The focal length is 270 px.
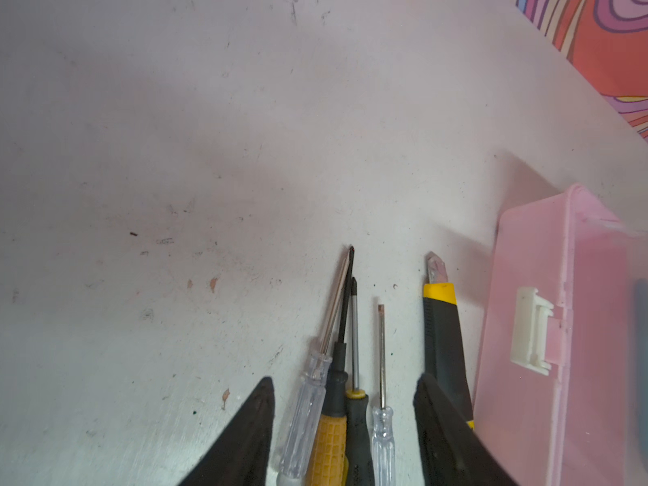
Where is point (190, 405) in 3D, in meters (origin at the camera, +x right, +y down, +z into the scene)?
(-0.075, 0.086, 0.162)

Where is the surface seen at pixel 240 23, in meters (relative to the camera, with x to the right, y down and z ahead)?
(-0.059, -0.146, 0.196)

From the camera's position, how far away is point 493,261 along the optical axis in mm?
273

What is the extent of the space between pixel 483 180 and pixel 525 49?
21.6 cm

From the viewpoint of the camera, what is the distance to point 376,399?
207 millimetres

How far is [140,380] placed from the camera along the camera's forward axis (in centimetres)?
15.5

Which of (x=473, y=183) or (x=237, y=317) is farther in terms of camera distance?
(x=473, y=183)

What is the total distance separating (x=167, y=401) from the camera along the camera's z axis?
0.518 feet

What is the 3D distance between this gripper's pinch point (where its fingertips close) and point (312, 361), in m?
0.09

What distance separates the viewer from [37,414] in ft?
0.46

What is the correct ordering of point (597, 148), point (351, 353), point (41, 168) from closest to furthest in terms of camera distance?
1. point (41, 168)
2. point (351, 353)
3. point (597, 148)

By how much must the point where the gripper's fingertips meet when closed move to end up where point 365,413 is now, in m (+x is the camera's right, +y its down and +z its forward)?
(0.023, 0.061, 0.095)

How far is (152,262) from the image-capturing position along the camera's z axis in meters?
0.16

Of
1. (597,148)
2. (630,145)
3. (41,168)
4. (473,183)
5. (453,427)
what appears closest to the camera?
(453,427)

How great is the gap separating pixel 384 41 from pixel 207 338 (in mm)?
272

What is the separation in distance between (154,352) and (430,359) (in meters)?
0.19

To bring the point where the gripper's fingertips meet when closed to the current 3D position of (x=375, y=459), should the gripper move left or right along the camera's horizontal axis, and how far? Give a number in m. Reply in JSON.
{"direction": "right", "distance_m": 0.031}

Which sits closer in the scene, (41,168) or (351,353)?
(41,168)

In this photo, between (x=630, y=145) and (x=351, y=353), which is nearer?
(x=351, y=353)

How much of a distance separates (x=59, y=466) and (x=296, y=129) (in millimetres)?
217

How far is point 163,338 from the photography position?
16.0cm

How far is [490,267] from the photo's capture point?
27.1cm

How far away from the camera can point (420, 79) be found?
25.9 cm

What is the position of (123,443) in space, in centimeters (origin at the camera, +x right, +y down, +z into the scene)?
(-10.3, 9.7, 14.9)

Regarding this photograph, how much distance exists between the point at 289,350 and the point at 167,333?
7.2cm

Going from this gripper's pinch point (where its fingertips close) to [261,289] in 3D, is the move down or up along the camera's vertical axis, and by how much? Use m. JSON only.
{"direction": "up", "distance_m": 0.021}

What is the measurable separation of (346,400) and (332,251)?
0.10 m
